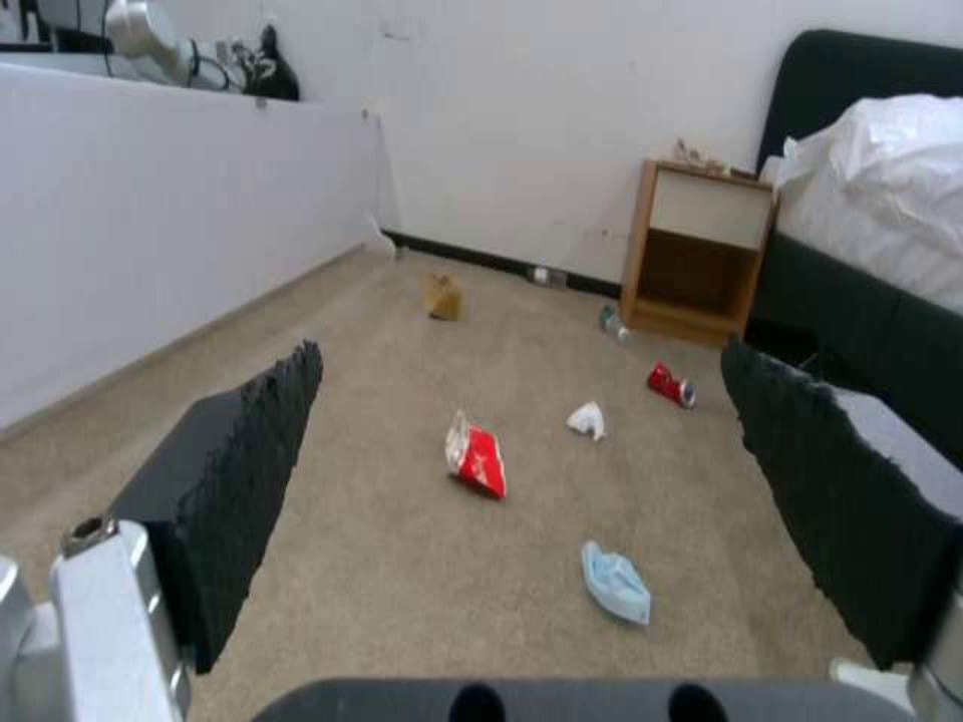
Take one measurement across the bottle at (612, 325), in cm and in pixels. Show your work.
Actual span: about 13.5 cm
Opposite edges: (602, 310), (624, 342)
Span in the image = sqrt((624 - 602)^2 + (342 - 310)^2) = 39 px
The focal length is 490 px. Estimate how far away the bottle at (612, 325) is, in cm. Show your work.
Distance = focal length * actual span / span in the image = 490 * 13.5 / 39 = 169.6 cm
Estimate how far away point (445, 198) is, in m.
2.064
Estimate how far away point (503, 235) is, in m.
2.053
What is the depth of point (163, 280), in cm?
100.2
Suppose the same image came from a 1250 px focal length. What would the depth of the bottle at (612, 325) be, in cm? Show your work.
Distance = focal length * actual span / span in the image = 1250 * 13.5 / 39 = 432.7 cm
